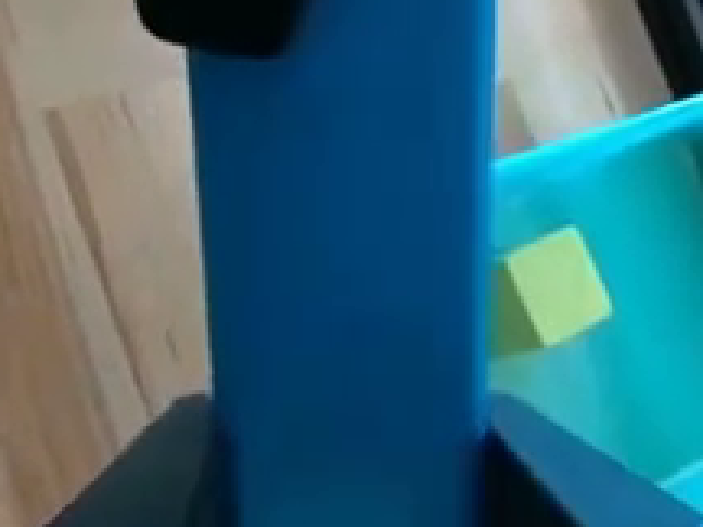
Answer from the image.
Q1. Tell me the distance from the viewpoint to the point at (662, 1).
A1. The camera is 405 millimetres from the point at (662, 1).

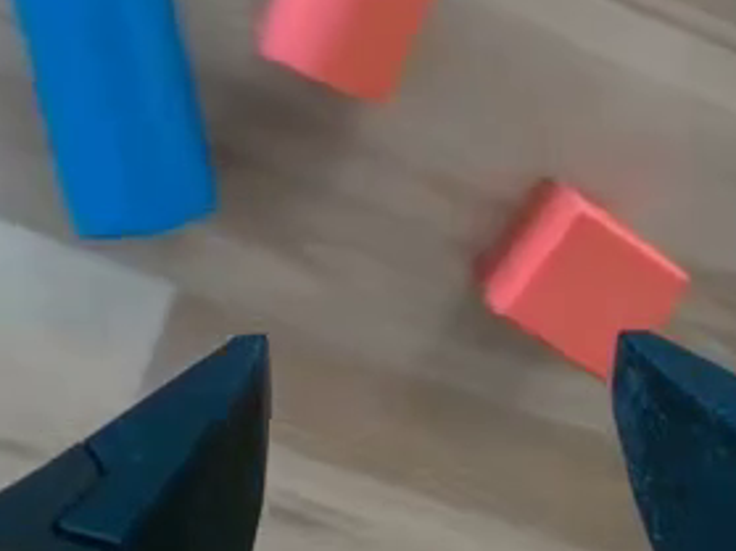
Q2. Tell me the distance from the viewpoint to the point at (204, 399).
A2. The camera is 85 millimetres from the point at (204, 399).

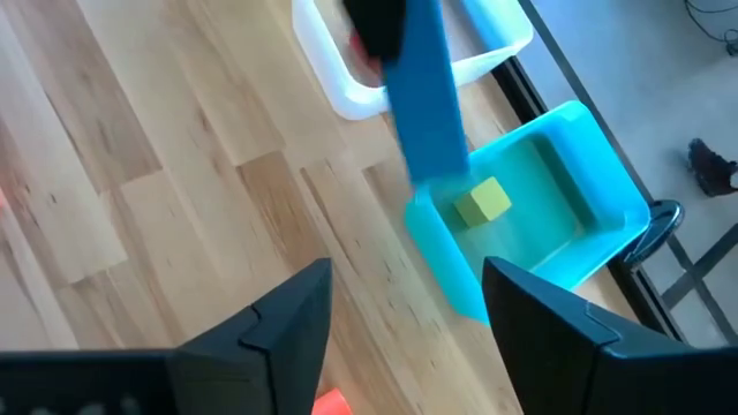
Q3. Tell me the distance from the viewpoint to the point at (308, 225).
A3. The camera is 295 millimetres from the point at (308, 225).

